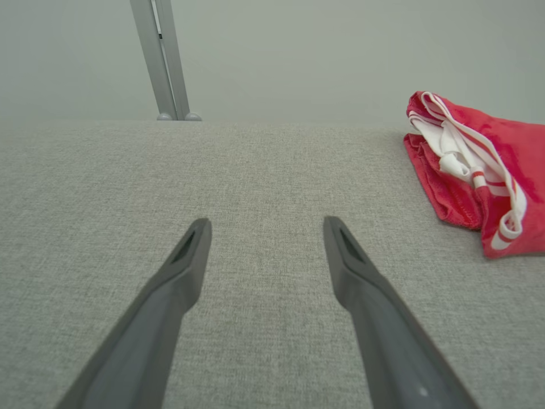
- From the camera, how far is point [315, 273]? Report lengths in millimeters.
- The camera is 161 millimeters from point [315, 273].
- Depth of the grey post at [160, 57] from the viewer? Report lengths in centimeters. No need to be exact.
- 57 centimeters from the camera.
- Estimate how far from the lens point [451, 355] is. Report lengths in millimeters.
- Roughly 132 millimeters from the viewpoint.
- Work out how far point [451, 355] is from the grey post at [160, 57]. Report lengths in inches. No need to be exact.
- Estimated: 26 inches.
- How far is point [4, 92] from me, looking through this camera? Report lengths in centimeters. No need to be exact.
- It's roughly 60 centimeters from the lens.
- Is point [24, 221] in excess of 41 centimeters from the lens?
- nope
